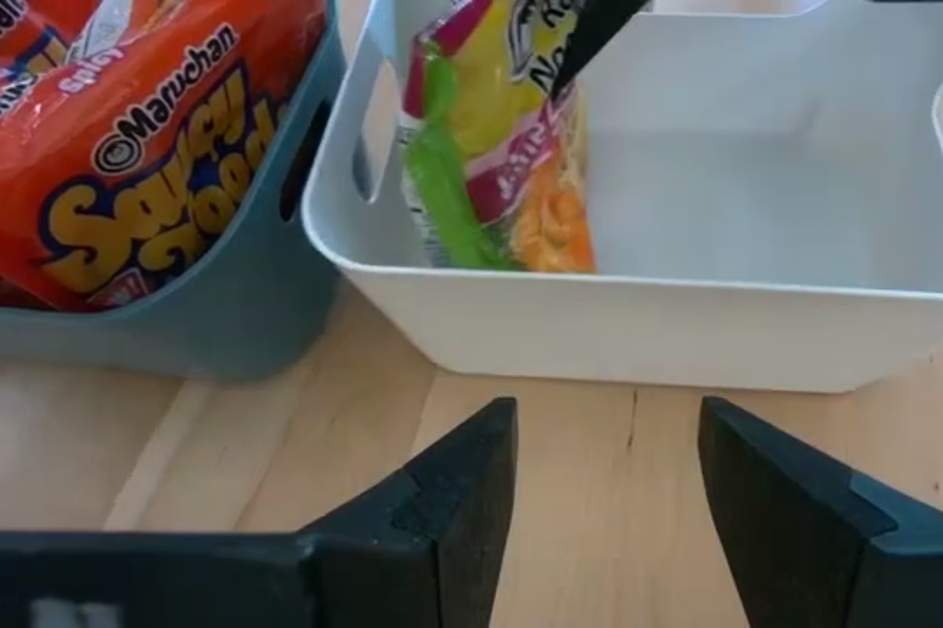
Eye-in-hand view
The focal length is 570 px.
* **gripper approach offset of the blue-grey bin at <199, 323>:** 0.051 m
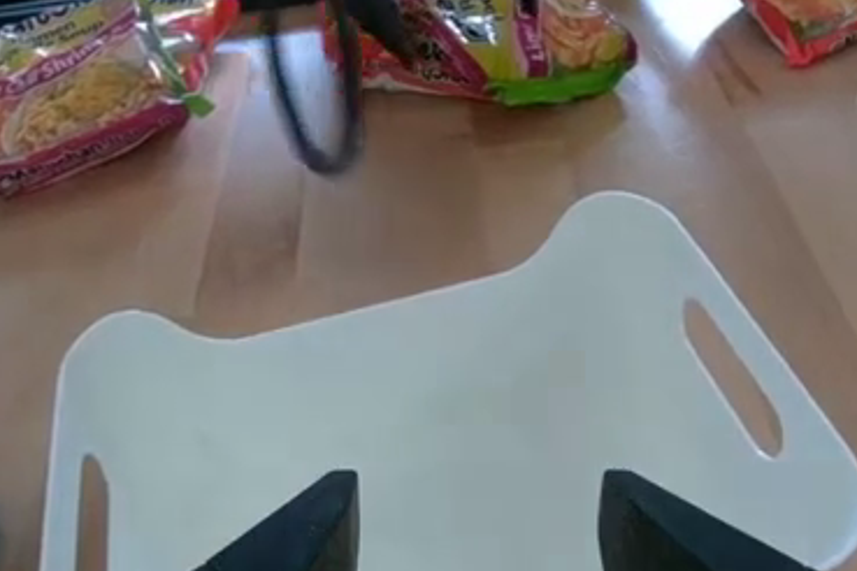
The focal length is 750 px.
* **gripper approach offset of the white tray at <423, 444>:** 0.167 m
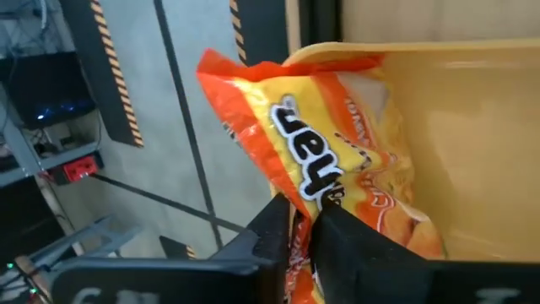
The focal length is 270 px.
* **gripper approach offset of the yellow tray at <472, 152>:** 0.046 m
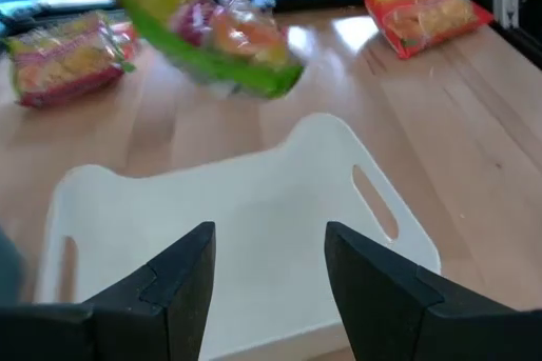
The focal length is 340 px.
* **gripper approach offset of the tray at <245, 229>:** 0.150 m
